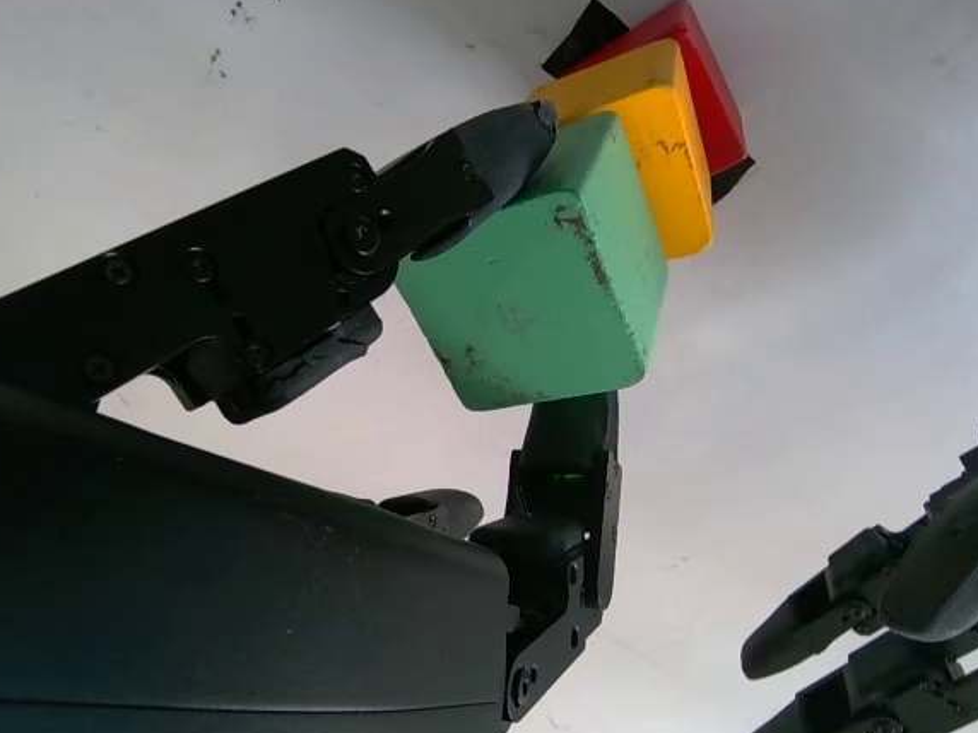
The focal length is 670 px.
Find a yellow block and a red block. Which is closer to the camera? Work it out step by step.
Yellow block: at (640, 86), depth ≈ 16.4 cm
Red block: at (674, 23), depth ≈ 20.0 cm
Depths: 16.4 < 20.0
Closer to the camera: yellow block
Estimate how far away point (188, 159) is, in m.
0.326
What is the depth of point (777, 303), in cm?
29.0
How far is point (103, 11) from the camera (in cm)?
29.0
